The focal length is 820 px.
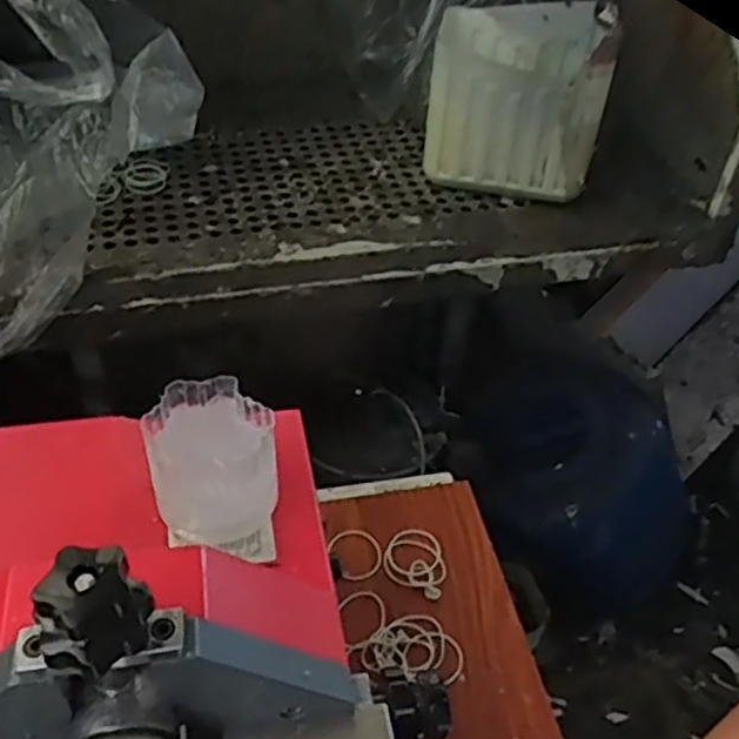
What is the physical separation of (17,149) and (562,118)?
0.577 m

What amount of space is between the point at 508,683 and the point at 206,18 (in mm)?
909

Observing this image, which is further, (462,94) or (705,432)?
(705,432)

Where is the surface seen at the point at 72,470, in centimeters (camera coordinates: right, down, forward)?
(-18.5, 6.3, 50.7)

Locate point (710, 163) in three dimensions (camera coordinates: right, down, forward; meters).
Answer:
(0.391, -0.236, 0.936)

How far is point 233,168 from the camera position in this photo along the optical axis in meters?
1.034

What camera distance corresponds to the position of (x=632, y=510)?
1347 mm

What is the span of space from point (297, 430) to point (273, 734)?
0.206m

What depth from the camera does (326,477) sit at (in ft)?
4.214

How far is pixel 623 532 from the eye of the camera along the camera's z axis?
1378mm

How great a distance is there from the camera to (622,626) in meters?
1.470

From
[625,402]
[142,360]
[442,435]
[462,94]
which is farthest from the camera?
[142,360]

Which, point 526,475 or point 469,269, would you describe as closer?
point 469,269

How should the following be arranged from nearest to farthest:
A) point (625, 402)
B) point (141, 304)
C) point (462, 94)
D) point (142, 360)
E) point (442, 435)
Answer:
1. point (141, 304)
2. point (462, 94)
3. point (625, 402)
4. point (442, 435)
5. point (142, 360)

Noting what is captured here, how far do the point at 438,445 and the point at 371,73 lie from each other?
1.873 ft

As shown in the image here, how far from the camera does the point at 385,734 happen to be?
1.379 feet

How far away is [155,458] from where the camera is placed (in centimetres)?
47.1

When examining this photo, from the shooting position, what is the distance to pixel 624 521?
53.03 inches

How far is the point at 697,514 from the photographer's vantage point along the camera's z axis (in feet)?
5.531

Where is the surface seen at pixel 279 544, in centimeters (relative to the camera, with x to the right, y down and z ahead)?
(-5.5, 10.7, 49.8)

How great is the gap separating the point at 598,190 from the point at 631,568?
0.758 meters

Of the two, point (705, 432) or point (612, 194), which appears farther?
point (705, 432)

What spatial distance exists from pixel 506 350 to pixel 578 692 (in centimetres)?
60.6
